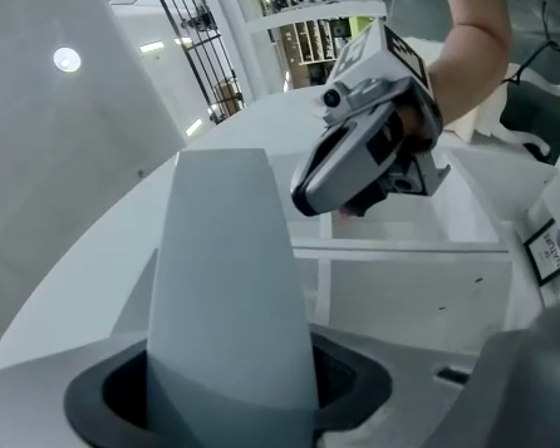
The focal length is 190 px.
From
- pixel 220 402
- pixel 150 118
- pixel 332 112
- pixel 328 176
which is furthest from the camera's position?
pixel 150 118

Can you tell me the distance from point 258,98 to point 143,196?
3.28 m

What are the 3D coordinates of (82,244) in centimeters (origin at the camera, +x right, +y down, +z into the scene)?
(-134.8, 12.5, 86.4)

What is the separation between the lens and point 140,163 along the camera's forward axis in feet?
11.48

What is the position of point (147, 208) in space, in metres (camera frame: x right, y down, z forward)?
(-0.761, -0.099, 0.930)

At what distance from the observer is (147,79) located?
299.5 cm

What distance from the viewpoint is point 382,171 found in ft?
0.45

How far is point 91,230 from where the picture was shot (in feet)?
3.14

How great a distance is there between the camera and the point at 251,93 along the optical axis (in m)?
3.23

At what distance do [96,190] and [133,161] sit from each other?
108.3cm

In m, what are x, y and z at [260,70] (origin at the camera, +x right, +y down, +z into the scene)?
(-0.212, -2.780, 2.962)

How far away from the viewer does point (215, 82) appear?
3533mm

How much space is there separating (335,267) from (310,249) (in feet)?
0.14

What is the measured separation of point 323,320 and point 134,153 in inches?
187.20

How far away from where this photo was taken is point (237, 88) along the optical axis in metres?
3.49

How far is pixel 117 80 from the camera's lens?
2393mm

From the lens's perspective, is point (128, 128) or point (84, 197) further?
point (128, 128)

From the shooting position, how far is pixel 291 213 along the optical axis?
613 millimetres

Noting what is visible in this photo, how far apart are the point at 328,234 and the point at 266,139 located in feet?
3.48

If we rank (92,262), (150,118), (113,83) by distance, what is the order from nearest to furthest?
1. (92,262)
2. (113,83)
3. (150,118)

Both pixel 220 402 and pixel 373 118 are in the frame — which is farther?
pixel 373 118

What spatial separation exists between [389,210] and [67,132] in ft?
14.36

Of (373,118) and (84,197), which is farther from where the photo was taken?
(84,197)
